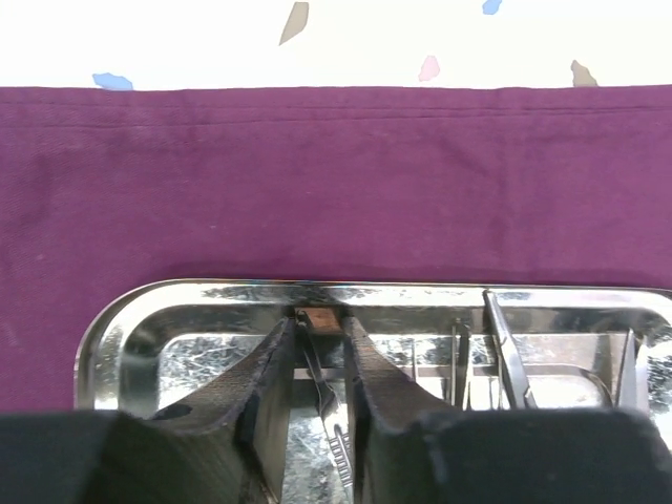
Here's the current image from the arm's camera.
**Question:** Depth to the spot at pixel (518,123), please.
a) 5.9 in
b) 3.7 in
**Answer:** a)

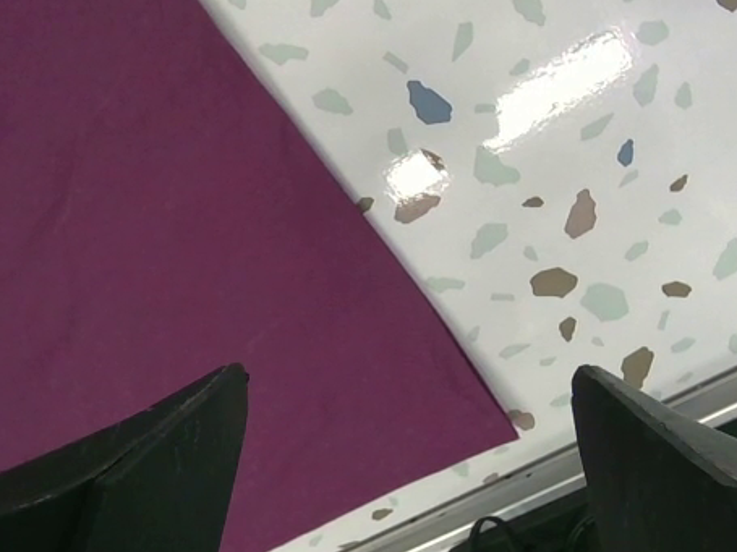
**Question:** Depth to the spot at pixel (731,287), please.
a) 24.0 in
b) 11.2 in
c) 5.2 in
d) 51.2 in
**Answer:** b)

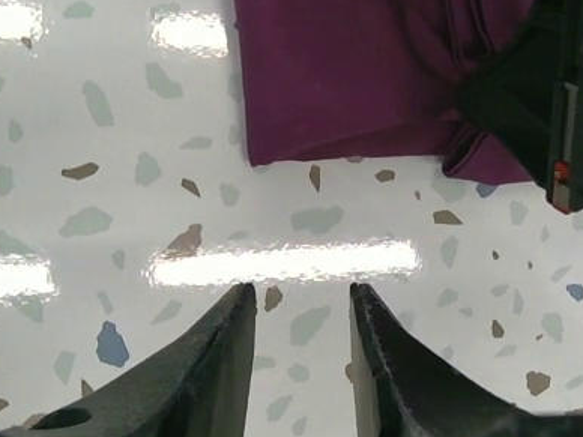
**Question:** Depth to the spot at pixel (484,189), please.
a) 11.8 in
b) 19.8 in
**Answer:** a)

